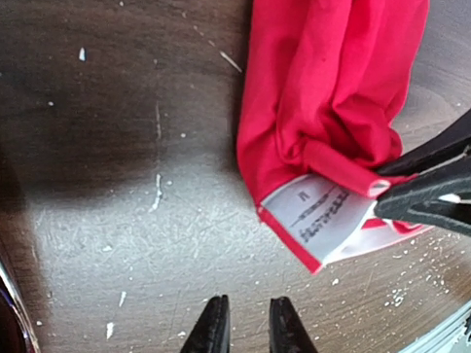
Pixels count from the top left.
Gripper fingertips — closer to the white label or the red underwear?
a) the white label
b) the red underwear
a
